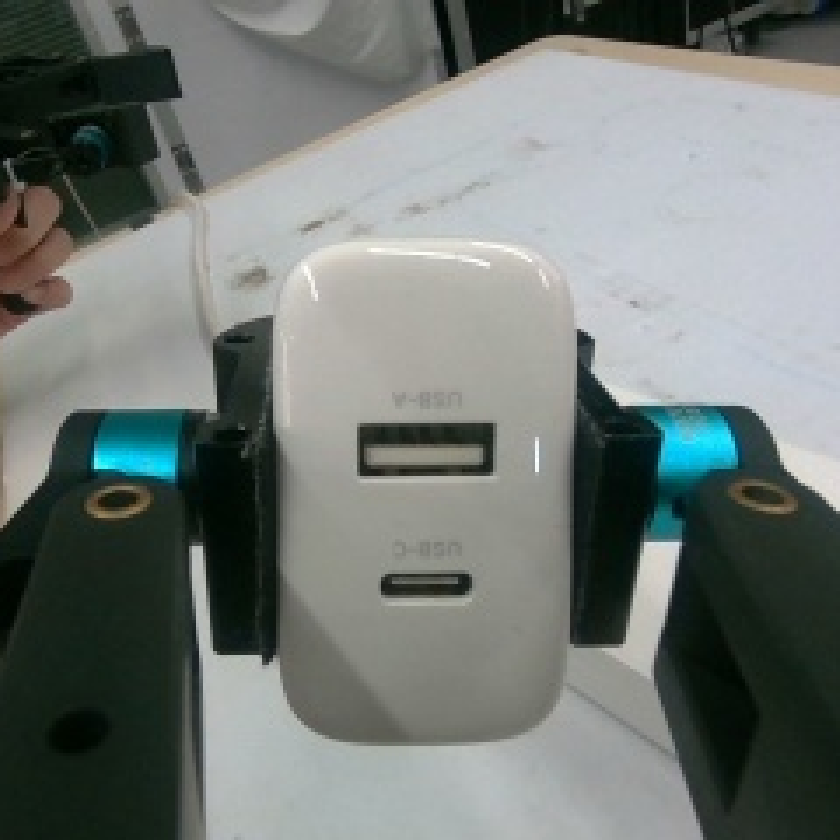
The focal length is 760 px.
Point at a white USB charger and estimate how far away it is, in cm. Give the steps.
Location: (421, 481)
Edge pixels: (425, 239), (425, 740)
Apparent size = 740 - 239 = 501 px
Real size ~ 5.9 cm
Depth = focal length * real size / apparent size = 760 * 5.9 / 501 = 9.0 cm
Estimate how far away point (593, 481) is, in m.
0.09
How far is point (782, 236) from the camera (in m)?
0.34
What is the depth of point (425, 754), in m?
0.21
